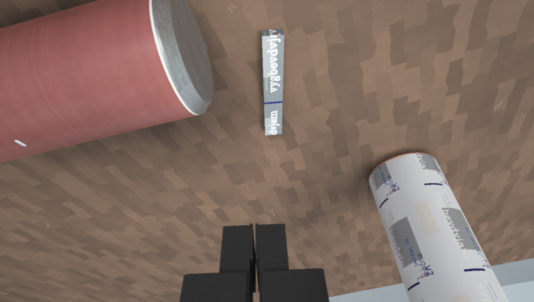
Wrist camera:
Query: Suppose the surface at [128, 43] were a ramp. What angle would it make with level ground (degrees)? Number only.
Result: 50
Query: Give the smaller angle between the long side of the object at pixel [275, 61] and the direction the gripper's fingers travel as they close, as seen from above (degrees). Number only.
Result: 90
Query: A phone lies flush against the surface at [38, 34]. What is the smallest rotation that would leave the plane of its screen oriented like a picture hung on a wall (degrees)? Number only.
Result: 13
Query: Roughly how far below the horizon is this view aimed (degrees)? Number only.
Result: 39
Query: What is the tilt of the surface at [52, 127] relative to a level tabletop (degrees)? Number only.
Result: 0
